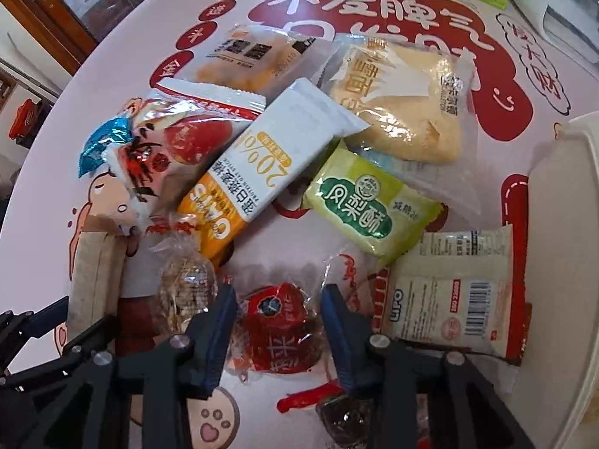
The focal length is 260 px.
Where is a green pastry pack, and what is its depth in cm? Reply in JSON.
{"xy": [368, 206], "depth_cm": 12.9}
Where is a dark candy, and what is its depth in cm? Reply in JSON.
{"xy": [342, 417], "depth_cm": 10.7}
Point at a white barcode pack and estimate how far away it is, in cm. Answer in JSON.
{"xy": [450, 292], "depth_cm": 10.5}
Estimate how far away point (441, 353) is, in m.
0.097
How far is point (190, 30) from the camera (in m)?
0.267
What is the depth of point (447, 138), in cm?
12.7
